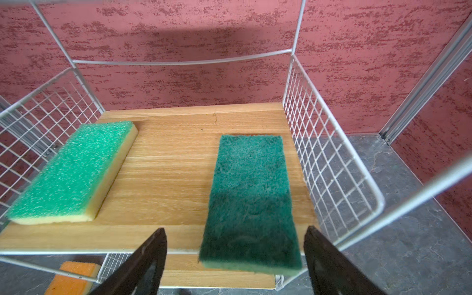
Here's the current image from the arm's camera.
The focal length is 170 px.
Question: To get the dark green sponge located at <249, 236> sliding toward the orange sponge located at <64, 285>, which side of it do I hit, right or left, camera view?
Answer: right

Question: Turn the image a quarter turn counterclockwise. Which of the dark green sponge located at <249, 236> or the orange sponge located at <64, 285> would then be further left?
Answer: the dark green sponge

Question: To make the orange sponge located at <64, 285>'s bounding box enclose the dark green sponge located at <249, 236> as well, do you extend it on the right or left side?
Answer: right

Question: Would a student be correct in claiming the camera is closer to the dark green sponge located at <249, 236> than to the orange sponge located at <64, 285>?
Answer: yes

